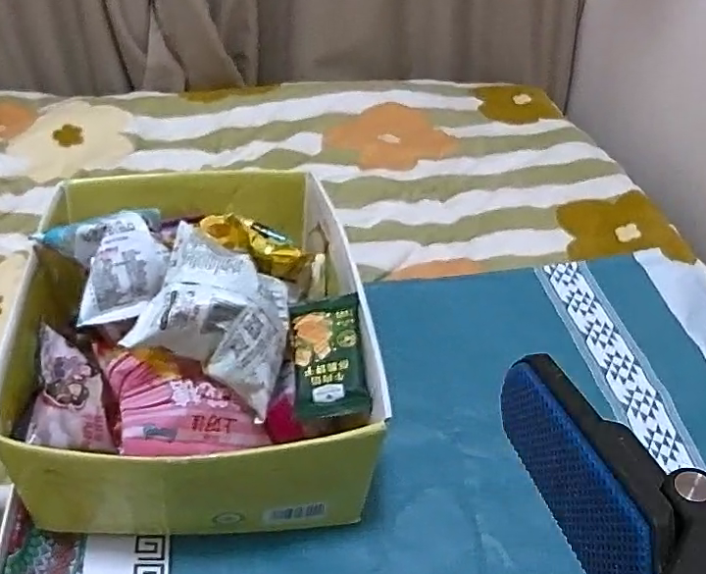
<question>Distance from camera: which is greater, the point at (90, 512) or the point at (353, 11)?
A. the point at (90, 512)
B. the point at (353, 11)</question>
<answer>B.</answer>
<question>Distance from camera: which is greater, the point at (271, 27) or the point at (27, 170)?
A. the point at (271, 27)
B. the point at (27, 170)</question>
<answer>A.</answer>
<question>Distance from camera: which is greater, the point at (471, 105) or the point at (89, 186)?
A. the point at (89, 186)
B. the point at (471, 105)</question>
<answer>B.</answer>
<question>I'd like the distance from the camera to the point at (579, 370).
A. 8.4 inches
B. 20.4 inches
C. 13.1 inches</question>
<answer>B.</answer>
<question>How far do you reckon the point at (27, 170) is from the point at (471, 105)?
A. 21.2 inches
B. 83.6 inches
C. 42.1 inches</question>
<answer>C.</answer>
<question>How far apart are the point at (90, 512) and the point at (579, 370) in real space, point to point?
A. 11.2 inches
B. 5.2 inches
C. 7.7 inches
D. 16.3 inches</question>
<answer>D.</answer>
